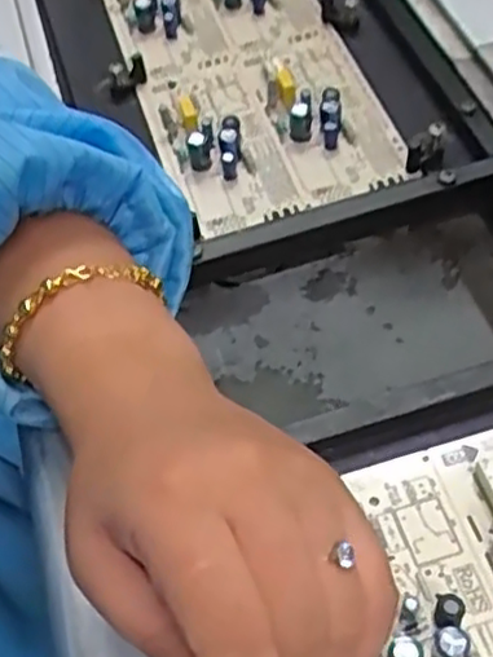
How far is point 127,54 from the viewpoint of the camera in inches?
15.84

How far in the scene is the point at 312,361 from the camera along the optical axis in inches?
17.07

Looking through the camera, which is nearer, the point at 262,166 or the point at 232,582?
the point at 232,582

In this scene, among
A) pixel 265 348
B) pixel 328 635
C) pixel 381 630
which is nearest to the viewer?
pixel 328 635

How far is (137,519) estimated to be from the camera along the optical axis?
182mm

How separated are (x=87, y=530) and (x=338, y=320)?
0.270 metres

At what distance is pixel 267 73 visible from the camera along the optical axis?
1.269 feet

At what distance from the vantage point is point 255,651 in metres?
0.165

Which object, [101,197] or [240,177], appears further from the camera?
[240,177]

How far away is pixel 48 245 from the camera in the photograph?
0.274m

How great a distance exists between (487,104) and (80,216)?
185mm

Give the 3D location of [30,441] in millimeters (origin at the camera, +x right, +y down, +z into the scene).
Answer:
(-78, 41, 292)

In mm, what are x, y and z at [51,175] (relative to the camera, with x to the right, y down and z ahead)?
(-61, -47, 255)

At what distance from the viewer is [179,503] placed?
0.593 feet

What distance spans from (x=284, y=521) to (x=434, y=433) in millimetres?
111

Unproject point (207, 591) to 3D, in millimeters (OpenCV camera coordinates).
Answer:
(-8, 55, 169)

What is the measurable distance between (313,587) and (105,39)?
12.42 inches

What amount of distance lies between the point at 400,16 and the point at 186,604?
312mm

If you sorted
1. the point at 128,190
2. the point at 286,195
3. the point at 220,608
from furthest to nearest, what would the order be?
1. the point at 286,195
2. the point at 128,190
3. the point at 220,608

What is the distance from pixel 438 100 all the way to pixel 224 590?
0.263 metres

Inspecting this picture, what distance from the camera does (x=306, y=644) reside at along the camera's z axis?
0.182 metres

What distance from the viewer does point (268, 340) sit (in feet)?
1.466

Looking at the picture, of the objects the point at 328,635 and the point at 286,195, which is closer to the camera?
the point at 328,635
